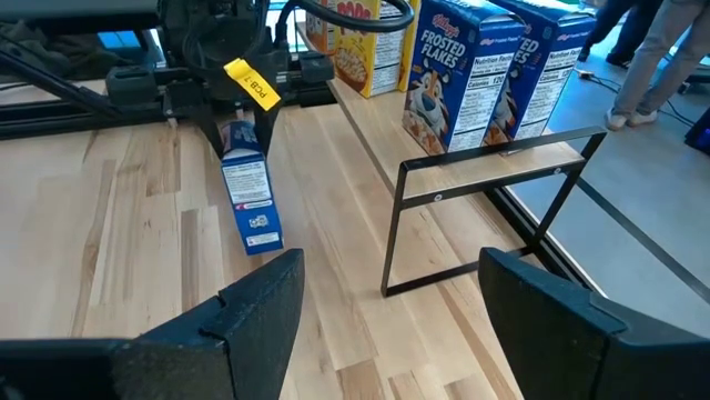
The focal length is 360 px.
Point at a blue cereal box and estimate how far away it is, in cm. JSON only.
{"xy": [245, 171], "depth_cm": 33.3}
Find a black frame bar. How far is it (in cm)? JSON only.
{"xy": [530, 229], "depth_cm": 45.6}
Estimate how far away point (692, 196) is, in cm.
192.0
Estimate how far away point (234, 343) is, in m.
0.06
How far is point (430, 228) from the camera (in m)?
0.47
